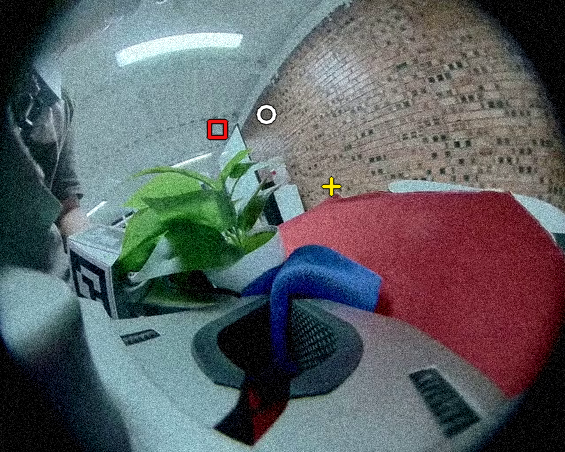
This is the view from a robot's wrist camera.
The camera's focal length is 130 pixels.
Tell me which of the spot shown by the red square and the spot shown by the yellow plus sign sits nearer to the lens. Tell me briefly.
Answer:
The nearer one is the spot shown by the yellow plus sign.
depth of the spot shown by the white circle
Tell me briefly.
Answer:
It's roughly 2.00 m from the lens.
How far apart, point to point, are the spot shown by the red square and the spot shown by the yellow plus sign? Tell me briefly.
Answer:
Estimated: 3.72 m.
